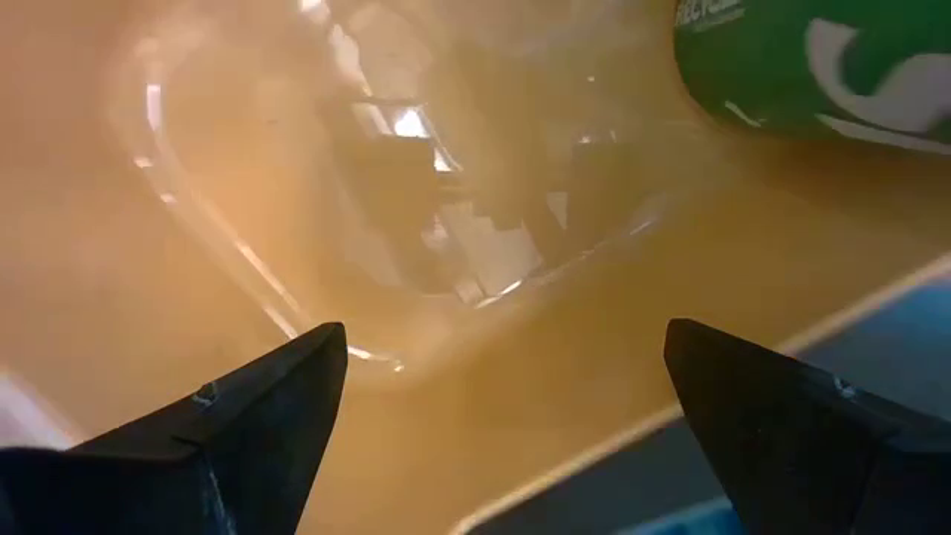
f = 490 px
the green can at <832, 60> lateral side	Right.
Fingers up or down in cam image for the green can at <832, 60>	Up.
